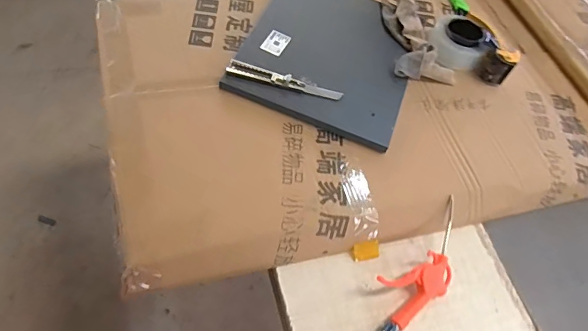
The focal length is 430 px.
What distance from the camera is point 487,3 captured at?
100.6cm

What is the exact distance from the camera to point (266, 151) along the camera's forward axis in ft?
2.35

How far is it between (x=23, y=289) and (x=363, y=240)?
1056mm

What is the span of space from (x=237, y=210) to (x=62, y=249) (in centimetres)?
91.2

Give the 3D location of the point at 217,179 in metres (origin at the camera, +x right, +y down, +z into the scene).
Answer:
(-0.120, 0.021, 0.677)

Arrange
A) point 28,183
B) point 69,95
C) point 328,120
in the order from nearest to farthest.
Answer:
point 328,120 → point 28,183 → point 69,95

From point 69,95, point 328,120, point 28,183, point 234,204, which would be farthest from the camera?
point 69,95

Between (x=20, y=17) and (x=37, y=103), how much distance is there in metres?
0.43

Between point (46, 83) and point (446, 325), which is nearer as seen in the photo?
point (446, 325)

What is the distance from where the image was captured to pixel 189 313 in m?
1.28

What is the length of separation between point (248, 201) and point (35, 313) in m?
0.91

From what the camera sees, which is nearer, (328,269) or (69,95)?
(328,269)

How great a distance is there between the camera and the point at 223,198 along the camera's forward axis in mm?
659

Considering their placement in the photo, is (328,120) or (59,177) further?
(59,177)

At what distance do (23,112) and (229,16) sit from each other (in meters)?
1.04

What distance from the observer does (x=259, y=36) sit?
0.81m

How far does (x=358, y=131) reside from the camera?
0.76 meters

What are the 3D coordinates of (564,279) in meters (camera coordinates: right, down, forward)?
(0.472, 0.199, 0.755)

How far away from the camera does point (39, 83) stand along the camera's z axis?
5.150 feet

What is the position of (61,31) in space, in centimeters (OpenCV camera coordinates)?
(-89.3, -51.7, 166.6)

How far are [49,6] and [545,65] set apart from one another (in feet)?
5.68

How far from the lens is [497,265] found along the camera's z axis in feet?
2.43

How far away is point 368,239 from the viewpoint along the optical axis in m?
0.70
